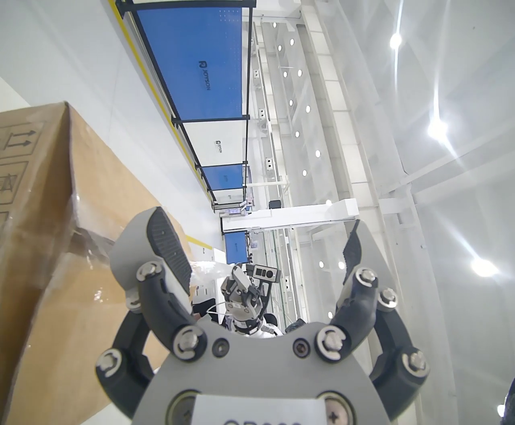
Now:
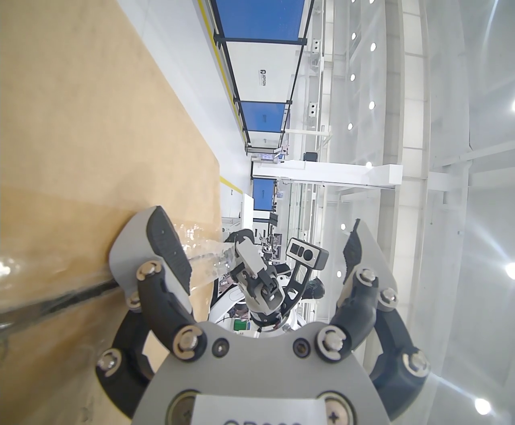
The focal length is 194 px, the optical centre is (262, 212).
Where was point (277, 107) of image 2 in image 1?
[235, 167]
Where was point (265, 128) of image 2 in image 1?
[228, 186]
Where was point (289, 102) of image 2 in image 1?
[245, 162]
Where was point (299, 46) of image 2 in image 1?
[244, 121]
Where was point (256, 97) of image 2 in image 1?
[215, 162]
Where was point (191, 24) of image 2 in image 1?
[151, 114]
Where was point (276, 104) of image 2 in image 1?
[234, 165]
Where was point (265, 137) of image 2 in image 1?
[230, 194]
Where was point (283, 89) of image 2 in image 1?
[238, 153]
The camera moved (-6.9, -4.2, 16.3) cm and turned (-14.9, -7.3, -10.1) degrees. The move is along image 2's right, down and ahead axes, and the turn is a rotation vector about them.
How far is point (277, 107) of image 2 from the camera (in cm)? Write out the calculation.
Same point in image 1: (235, 167)
Lens distortion: small
With the camera's turn undone = (235, 167) rotated by (14.9, 7.3, 10.1) degrees = (272, 107)
Parallax in x = 272 - 277 = -5 px, too small to triangulate
Depth by eye: about 376.4 cm
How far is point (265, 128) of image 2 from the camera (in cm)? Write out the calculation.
Same point in image 1: (228, 186)
Lens distortion: small
With the camera's turn undone = (228, 186) rotated by (14.9, 7.3, 10.1) degrees = (261, 129)
Parallax in x = 261 - 265 = -4 px, too small to triangulate
Depth by eye: about 468.5 cm
